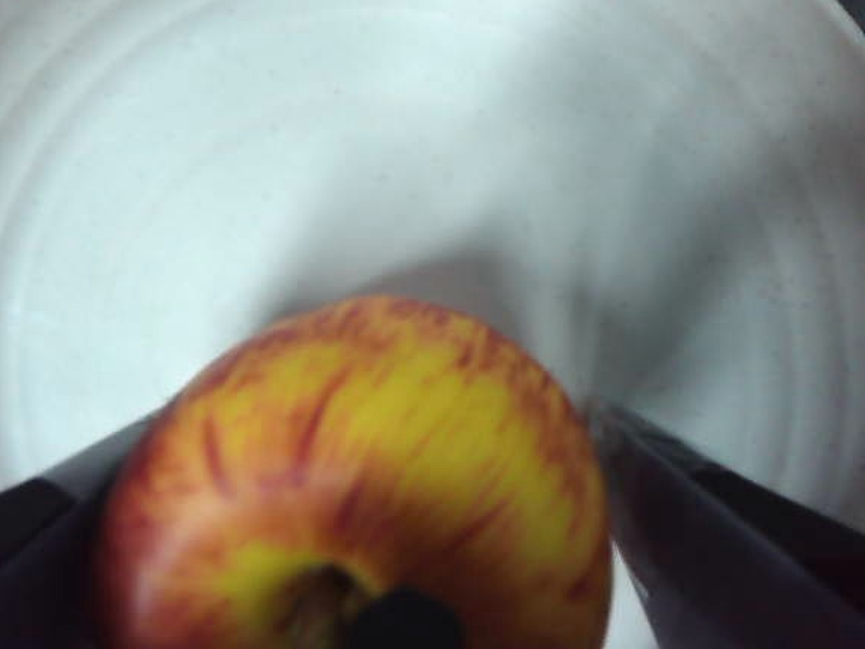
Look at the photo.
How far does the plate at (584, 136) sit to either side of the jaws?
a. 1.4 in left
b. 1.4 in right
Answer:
b.
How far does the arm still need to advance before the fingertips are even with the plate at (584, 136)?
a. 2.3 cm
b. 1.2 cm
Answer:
b.
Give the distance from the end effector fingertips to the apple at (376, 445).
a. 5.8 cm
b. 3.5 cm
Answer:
a.
